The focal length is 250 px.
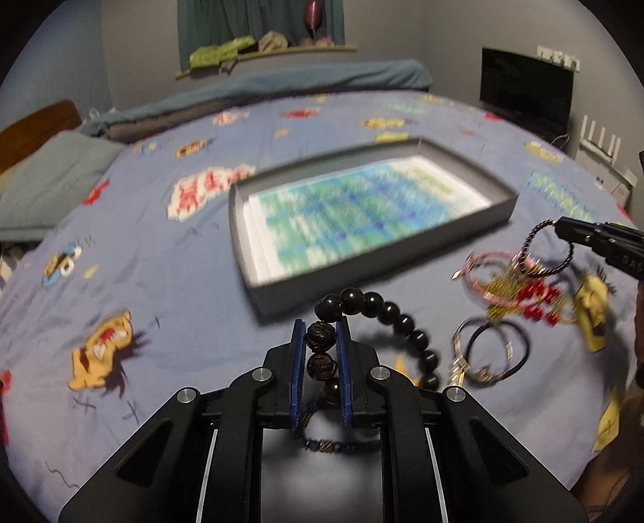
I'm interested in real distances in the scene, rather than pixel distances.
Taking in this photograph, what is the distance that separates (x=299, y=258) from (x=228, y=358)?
0.11 metres

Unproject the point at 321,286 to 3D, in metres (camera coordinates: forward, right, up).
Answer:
(0.176, 0.000, -0.015)

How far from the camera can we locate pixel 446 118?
0.57 m

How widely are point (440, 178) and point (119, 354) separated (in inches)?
16.37

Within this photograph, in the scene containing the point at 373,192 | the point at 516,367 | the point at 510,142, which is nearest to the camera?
the point at 516,367

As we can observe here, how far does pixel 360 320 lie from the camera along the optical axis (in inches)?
6.63

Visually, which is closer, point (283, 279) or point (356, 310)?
point (356, 310)

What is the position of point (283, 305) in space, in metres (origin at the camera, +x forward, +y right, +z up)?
(0.176, -0.027, -0.029)

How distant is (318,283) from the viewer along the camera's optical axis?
6.82 inches

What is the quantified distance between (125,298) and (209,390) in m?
0.16

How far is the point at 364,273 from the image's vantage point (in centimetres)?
18.4

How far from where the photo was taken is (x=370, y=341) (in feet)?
0.52

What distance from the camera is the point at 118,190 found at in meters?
0.41

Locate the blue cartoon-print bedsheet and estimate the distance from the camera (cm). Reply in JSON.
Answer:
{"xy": [141, 249], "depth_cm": 25.6}

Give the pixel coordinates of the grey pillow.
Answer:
[52,180]

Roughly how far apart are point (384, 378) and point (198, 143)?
28.04 inches

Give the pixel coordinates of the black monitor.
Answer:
(527, 97)

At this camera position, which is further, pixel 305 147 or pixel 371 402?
pixel 305 147

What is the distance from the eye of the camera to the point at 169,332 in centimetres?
17.6

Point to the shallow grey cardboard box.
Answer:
(475,209)

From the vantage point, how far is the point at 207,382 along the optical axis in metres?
0.14
